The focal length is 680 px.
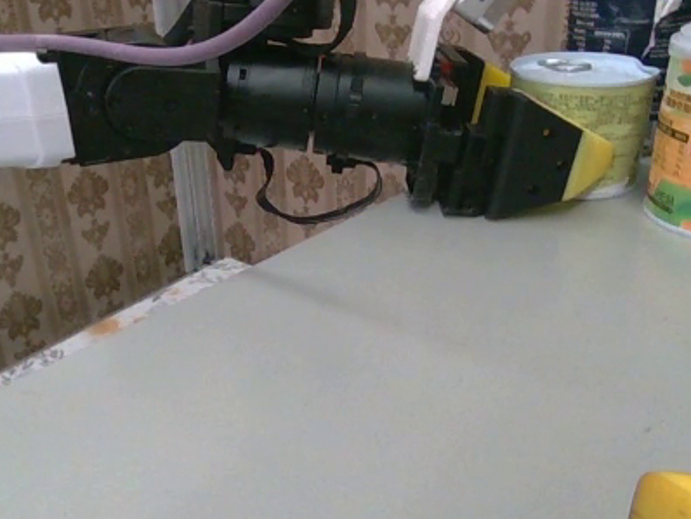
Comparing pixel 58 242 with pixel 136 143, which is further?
pixel 58 242

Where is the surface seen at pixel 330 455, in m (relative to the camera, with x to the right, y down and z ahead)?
(-0.005, 0.057, 0.197)

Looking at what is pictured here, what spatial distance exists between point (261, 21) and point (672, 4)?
24.5cm

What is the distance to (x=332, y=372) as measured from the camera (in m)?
0.234

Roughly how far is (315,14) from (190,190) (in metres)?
0.784

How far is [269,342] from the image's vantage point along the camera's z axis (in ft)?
0.818

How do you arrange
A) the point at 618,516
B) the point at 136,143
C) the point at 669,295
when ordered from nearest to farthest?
the point at 618,516 < the point at 669,295 < the point at 136,143

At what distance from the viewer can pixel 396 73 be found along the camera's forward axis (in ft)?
1.135

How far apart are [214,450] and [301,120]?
0.633 feet

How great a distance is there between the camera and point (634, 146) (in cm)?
36.6

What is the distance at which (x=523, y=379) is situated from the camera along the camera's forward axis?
23.0cm

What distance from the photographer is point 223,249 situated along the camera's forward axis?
1.132 meters

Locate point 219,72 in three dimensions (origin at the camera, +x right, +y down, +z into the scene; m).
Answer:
(-0.061, -0.091, 0.322)

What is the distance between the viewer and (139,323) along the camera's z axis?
0.860 ft

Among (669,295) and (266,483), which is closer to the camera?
(266,483)

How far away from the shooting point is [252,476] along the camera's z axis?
18.9cm

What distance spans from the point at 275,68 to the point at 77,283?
74.1 cm

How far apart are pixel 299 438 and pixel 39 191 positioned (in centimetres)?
79.9

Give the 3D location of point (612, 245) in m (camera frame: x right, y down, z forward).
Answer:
(0.120, -0.006, 0.319)

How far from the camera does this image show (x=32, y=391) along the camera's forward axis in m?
0.223

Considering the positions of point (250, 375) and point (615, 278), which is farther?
point (615, 278)

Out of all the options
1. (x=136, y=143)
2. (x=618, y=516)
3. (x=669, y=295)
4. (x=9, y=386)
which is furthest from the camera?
(x=136, y=143)

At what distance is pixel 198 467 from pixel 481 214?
0.690 feet
